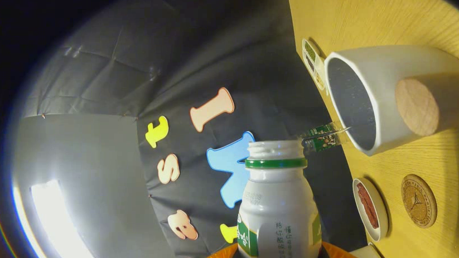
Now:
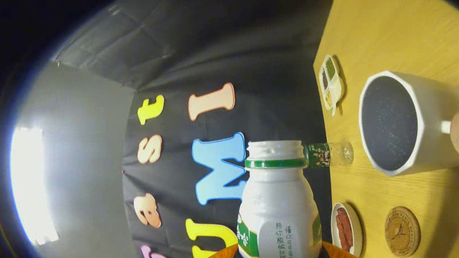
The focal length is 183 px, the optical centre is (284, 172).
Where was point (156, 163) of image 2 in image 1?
[178, 180]
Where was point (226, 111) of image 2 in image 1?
[229, 114]
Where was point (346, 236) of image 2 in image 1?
[371, 211]
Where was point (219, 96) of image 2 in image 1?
[217, 102]
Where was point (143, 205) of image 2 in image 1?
[177, 222]
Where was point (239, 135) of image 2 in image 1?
[248, 134]
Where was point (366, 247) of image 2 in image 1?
[391, 219]
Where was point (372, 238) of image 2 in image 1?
[394, 209]
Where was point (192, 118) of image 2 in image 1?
[199, 129]
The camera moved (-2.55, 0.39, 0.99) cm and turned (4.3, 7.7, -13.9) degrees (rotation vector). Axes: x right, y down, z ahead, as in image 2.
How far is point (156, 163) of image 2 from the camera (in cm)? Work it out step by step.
In image 1: (178, 180)
Lens distortion: too large to triangulate
Depth by eye ≈ 81.4 cm
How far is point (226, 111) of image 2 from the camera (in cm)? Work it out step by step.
In image 1: (229, 114)
Lens distortion: too large to triangulate
Depth by eye ≈ 79.4 cm
